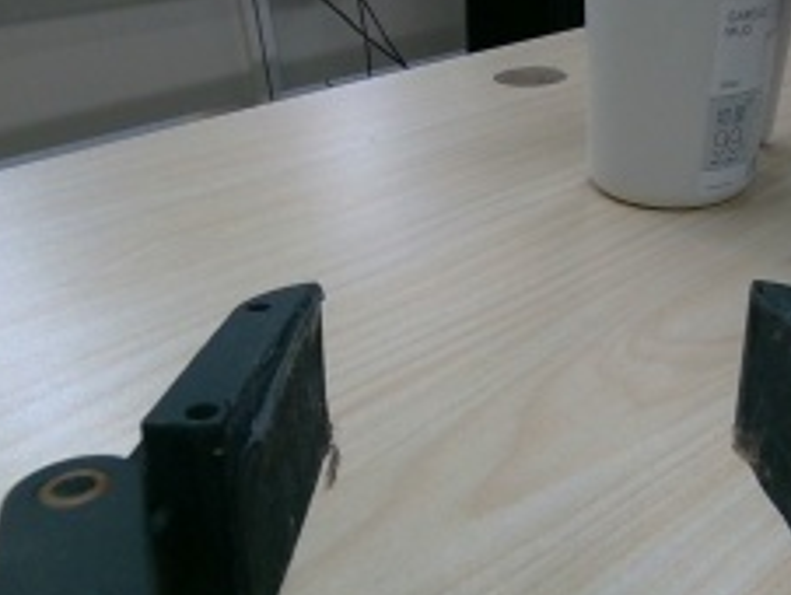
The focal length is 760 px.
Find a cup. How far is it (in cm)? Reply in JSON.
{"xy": [687, 12], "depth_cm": 26.4}
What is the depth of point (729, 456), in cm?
18.4
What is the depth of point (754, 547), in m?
0.161
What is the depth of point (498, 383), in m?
0.214
